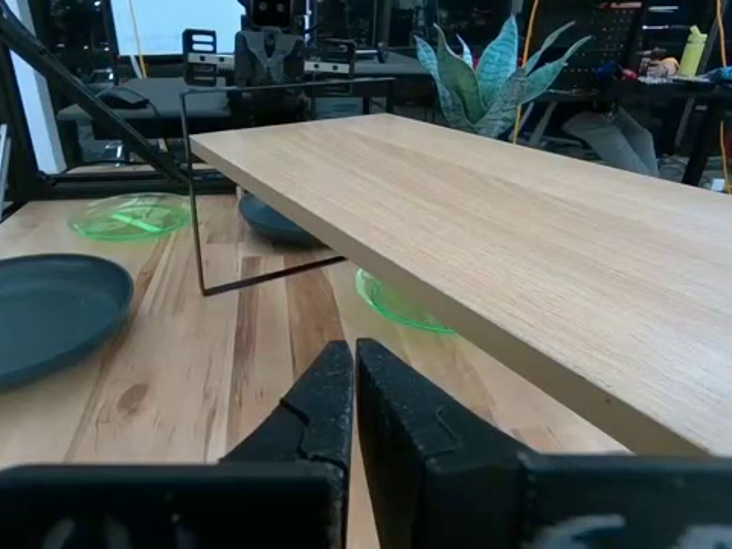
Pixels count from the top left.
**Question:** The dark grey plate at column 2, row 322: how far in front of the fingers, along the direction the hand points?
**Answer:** 27.5 centimeters

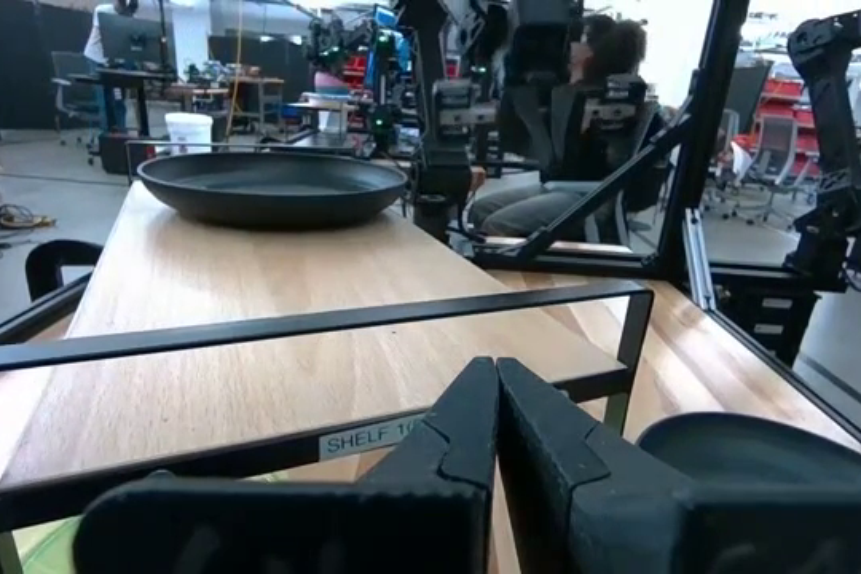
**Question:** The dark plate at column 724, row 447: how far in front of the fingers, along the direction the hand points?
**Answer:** 22.9 centimeters

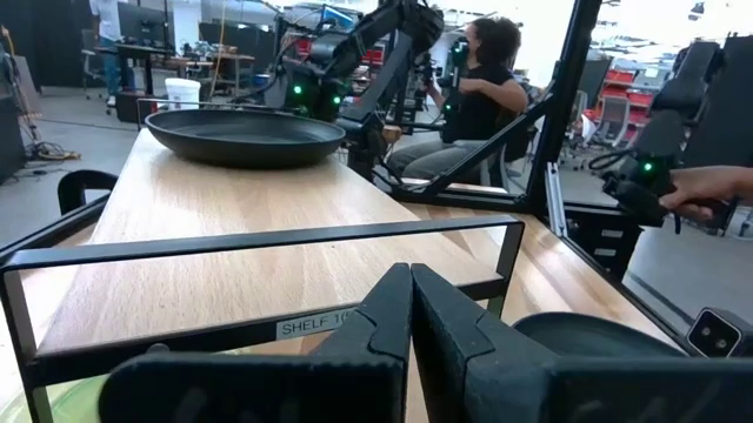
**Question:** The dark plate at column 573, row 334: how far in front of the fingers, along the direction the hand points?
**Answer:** 23.2 centimeters

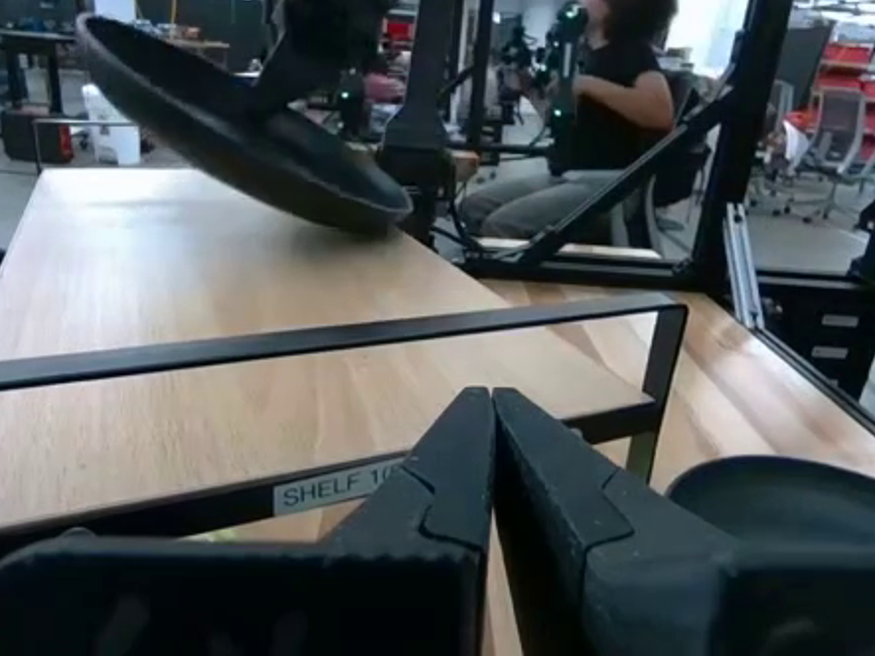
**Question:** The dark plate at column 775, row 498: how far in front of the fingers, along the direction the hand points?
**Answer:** 22.9 centimeters

